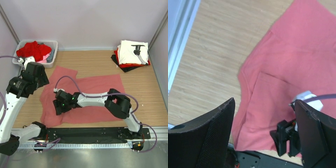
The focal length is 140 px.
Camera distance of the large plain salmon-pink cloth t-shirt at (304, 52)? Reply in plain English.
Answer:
It's 428 mm away.
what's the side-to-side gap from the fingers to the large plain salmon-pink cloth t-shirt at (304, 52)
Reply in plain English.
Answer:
115 mm right, more or less.
